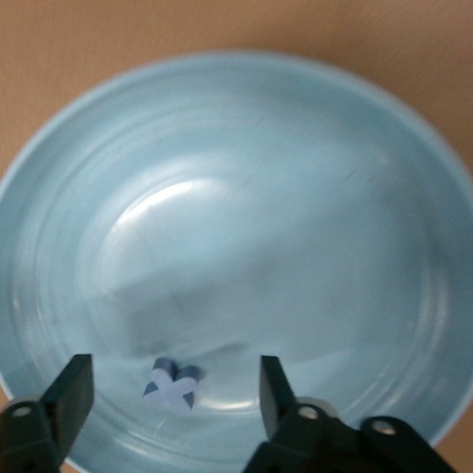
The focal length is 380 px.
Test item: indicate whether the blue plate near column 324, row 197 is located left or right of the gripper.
Right, I think.
